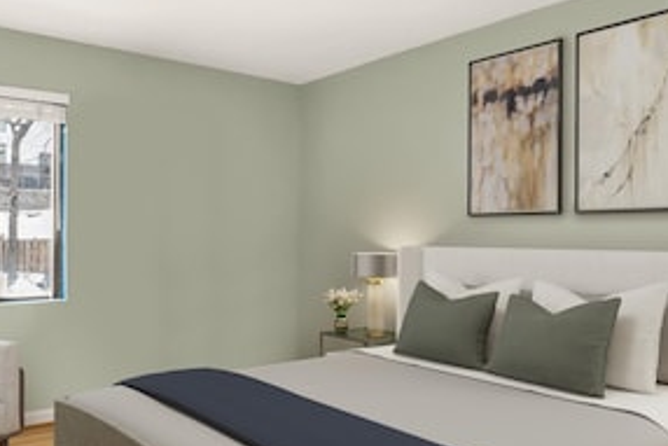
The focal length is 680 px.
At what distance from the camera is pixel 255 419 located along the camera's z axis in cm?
225

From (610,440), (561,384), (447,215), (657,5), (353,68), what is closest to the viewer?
(610,440)

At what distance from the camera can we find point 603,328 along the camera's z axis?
268cm

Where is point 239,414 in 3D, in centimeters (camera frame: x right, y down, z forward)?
(-31, 65, 229)

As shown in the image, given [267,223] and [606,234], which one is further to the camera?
[267,223]

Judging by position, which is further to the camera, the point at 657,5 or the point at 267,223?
the point at 267,223

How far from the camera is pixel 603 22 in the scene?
346 centimetres

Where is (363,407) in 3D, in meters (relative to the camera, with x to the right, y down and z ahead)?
(0.12, 0.69, 2.52)

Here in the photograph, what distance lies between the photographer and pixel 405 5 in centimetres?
384

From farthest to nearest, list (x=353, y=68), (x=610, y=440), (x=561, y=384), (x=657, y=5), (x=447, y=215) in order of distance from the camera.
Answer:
(x=353, y=68)
(x=447, y=215)
(x=657, y=5)
(x=561, y=384)
(x=610, y=440)

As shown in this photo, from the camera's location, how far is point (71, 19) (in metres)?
4.21

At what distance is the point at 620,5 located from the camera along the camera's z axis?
3.39 meters

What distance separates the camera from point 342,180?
5.26 meters

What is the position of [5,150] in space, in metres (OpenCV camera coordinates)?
(-2.06, -0.45, 4.49)

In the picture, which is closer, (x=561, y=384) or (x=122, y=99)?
(x=561, y=384)

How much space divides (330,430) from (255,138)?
3625 millimetres

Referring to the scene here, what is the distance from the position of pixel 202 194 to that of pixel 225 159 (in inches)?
13.2

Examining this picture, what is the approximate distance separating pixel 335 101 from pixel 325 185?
661 mm

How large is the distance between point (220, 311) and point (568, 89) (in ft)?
9.87

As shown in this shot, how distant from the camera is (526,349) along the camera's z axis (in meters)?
2.85

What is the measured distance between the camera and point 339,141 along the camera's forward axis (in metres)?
5.29

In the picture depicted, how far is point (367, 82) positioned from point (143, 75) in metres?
1.58

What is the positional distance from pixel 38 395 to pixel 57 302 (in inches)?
23.9
